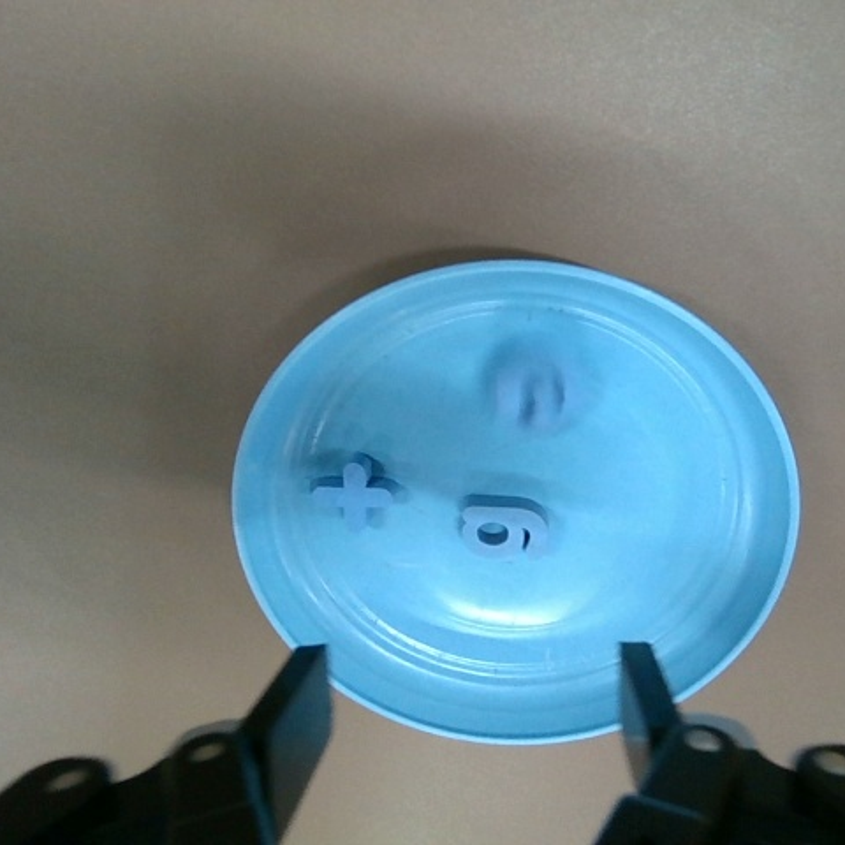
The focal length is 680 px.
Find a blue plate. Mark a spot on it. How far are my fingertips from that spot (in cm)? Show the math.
Where the fingertips would meet: at (473, 673), depth ~ 16.4 cm
Blue plate: at (511, 467), depth ~ 25.3 cm
Forward = object depth - fingertip depth = 25.3 - 16.4 = 8.9 cm
Right of the fingertips ~ 0.8 cm
Down from the fingertips ~ -4.4 cm
Straight-line distance = sqrt(forward**2 + right**2 + down**2) = sqrt(8.9**2 + 0.8**2 + (-4.4)**2) = 10.0 cm
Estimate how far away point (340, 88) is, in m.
0.205
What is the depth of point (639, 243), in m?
0.223
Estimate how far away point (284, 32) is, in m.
0.199
